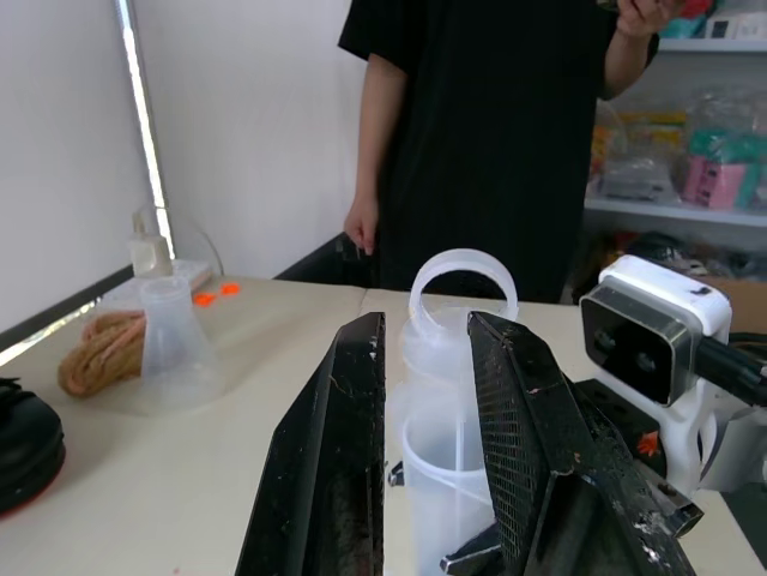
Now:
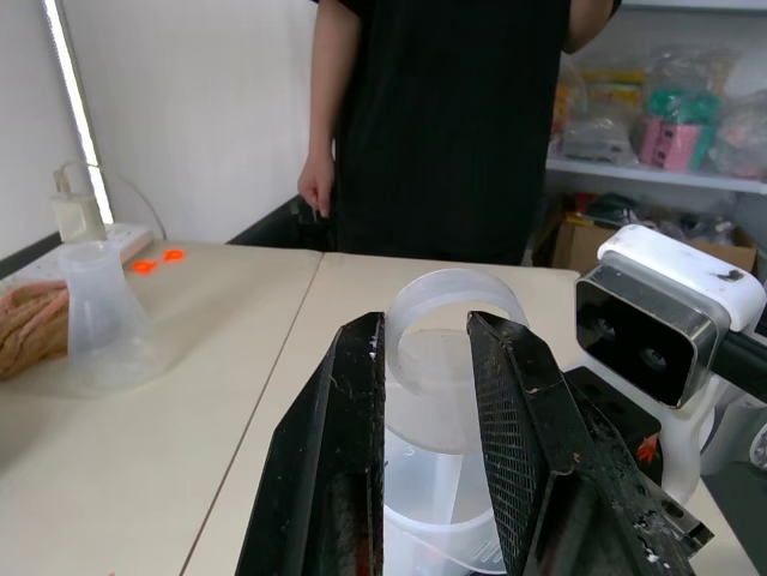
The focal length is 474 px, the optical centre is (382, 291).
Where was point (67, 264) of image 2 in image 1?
[147, 296]
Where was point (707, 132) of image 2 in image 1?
[753, 171]
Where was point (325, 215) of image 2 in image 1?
[369, 253]
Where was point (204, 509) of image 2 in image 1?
hidden
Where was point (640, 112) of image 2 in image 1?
[683, 152]
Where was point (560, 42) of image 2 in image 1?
[596, 89]
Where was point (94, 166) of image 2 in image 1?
[161, 208]
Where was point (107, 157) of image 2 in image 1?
[173, 200]
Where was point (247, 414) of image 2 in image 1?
hidden
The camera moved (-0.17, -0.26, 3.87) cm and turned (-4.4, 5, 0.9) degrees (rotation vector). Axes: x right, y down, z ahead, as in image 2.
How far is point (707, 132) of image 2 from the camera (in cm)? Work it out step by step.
In image 1: (753, 171)
Lens distortion: too large to triangulate
Depth by eye ≈ 128.6 cm
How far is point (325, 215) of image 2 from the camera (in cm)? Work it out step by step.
In image 1: (369, 253)
Lens distortion: small
Without the rotation = (369, 253) rotated by (4.4, -5, -0.9) degrees = (326, 216)
Disparity in x = 326 − 325 = 1 px, too small to triangulate
Depth by eye ≈ 85.7 cm
